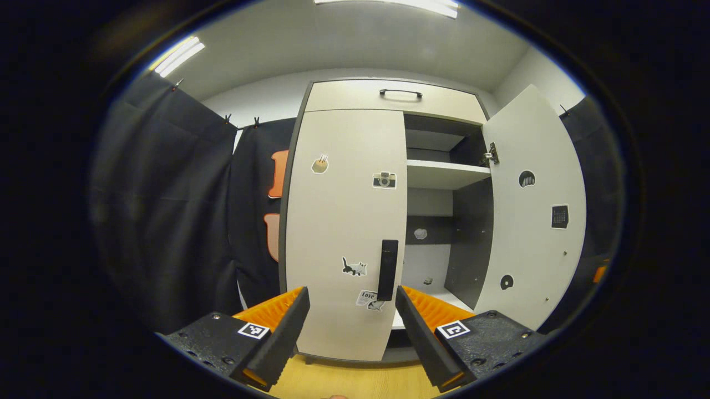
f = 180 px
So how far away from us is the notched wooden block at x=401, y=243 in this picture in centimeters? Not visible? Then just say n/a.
n/a

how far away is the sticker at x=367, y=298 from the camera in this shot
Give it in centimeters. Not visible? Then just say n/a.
Roughly 33.3 centimetres.

